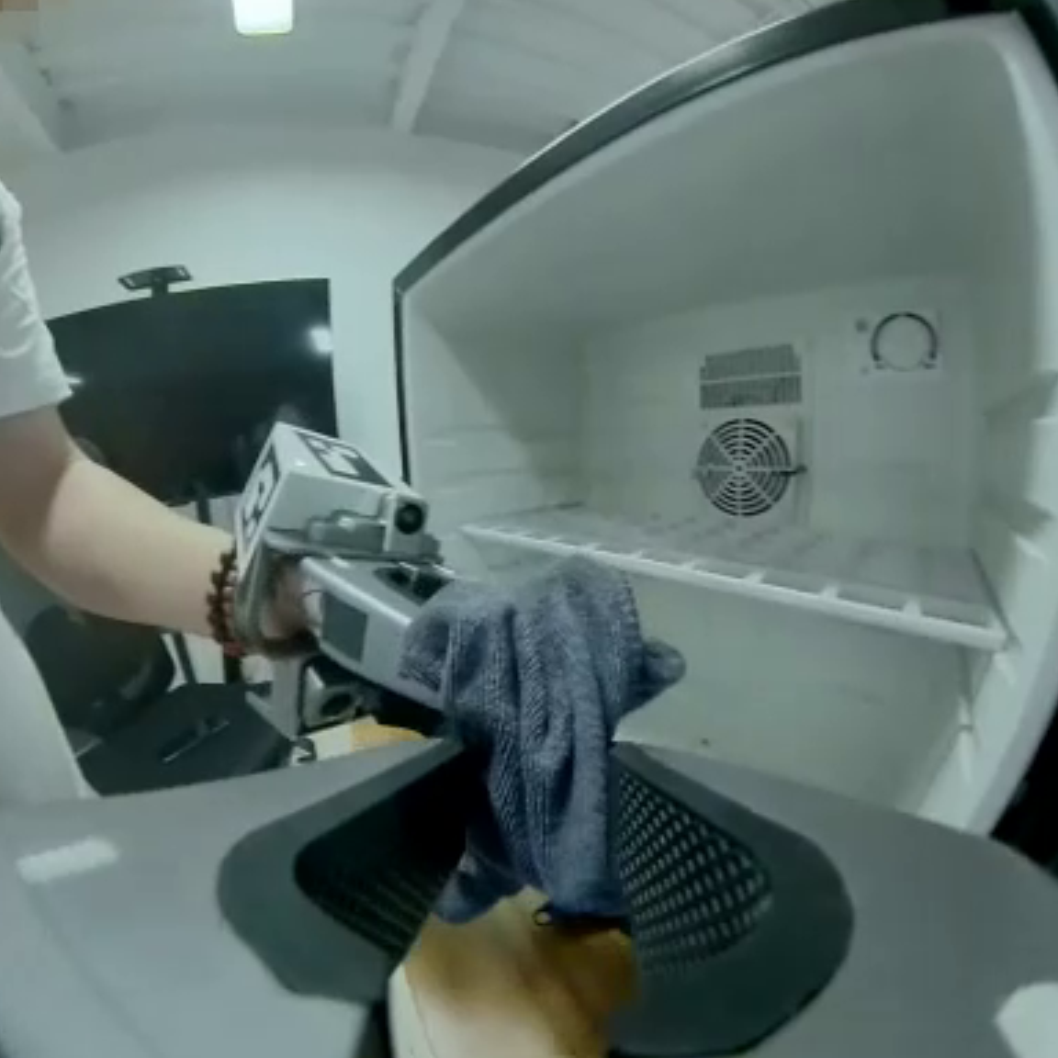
From this photo, how wide is the slotted vent at x=742, y=461? Roughly is fine.
=> 8 centimetres
From this vantage point, how far off is the cloth at x=541, y=668? Roughly is fine.
=> 10 centimetres
